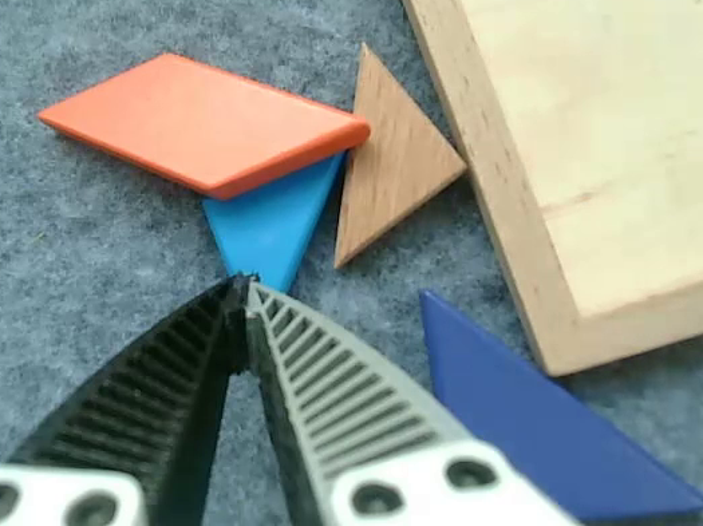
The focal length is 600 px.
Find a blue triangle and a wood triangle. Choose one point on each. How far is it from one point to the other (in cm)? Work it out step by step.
Blue triangle: at (272, 225), depth ≈ 12.4 cm
Wood triangle: at (391, 158), depth ≈ 12.0 cm
Difference across the image ≈ 2.7 cm
Depth difference = 12.4 - 12.0 = 0.4 cm
Straight-line distance = √(difference across the image² + depth difference²) = √(2.7² + 0.4²) = 2.7 cm
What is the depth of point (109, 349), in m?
0.136
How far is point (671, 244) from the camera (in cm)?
11.6
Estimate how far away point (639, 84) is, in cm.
12.1
